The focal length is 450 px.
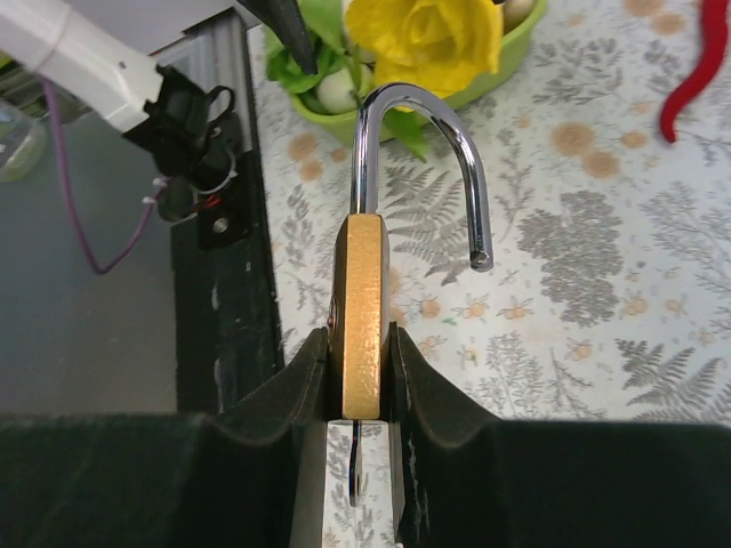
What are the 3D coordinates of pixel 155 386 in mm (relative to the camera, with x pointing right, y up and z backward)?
(-234, -120, -496)

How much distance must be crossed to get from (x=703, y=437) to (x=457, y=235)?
1.375 feet

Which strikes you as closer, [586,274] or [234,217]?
[586,274]

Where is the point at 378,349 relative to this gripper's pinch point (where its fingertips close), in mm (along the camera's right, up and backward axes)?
(4, 3, 44)

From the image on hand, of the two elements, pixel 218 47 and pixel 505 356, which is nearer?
pixel 505 356

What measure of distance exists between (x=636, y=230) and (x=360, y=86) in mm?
277

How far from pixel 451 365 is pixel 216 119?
447mm

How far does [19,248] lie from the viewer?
0.663 metres

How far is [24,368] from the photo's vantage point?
57.2 cm

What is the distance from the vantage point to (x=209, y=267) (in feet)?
1.739

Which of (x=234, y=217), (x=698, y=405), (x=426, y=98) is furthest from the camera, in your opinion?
(x=234, y=217)

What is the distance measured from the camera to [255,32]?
2.187 feet

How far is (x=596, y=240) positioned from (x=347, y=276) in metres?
0.358

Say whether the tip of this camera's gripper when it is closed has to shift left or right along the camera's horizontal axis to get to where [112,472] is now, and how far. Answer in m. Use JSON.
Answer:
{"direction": "left", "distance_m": 0.017}

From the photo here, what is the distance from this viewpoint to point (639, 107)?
431 millimetres

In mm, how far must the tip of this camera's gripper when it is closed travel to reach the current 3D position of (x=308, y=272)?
340

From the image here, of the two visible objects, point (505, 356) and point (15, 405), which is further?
point (15, 405)

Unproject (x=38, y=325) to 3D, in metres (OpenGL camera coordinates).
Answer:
(-0.437, -0.063, -0.591)

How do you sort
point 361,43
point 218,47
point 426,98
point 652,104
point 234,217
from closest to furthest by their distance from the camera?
point 426,98, point 361,43, point 652,104, point 234,217, point 218,47

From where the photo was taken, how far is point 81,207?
650 mm

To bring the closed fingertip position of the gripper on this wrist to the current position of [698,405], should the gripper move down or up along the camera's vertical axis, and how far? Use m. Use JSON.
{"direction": "down", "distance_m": 0.076}

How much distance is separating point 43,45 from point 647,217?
0.531 meters

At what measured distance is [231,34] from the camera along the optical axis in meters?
0.681

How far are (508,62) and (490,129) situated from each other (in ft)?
0.218

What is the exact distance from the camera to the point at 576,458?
0.105 feet

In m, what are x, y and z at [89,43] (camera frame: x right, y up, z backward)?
(-0.239, 0.204, -0.384)

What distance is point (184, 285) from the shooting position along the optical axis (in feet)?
1.745
